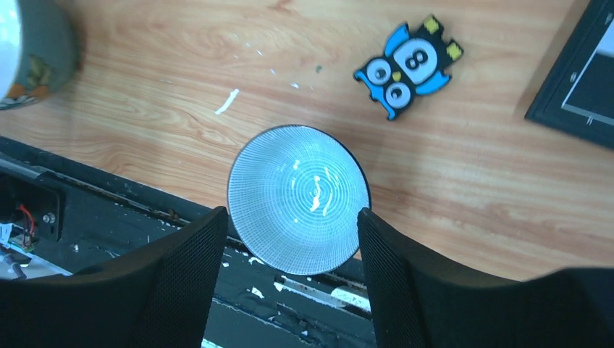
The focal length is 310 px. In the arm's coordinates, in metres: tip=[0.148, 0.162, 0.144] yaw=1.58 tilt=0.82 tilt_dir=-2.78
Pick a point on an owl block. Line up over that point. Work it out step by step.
Owl block: at (402, 75)
Spot straight below the gripper: (342, 184)
Gap right in the image ~ 0.042 m
Gap up in the image ~ 0.082 m
Image right, in the arm's axes = (cos(yaw), sin(yaw)) = (cos(1.58), sin(1.58)) = (-0.009, 1.000)
Image up, in the arm's axes = (-sin(yaw), cos(yaw)) = (-1.000, -0.009)
Move = gap right * image right + gap up * image up = 0.042 * (-0.009, 1.000) + 0.082 * (-1.000, -0.009) = (-0.082, 0.041) m
New position = tip + move = (0.148, 0.162) + (-0.082, 0.041) = (0.066, 0.203) m
Distance to move = sqrt((-0.082)**2 + 0.041**2) = 0.092 m
Already lined up (within 0.02 m)? 0.092 >= 0.02, so no
